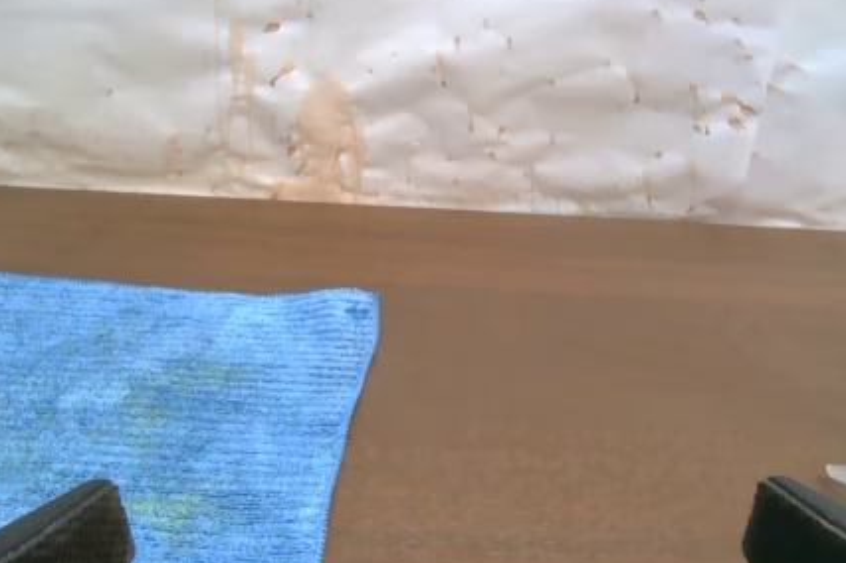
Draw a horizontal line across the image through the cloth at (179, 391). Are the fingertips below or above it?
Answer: below
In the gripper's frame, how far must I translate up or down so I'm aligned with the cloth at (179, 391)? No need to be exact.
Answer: down by 0.15 meters
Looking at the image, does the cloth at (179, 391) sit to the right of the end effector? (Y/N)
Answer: N
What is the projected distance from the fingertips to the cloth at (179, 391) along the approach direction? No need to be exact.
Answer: 0.22 meters
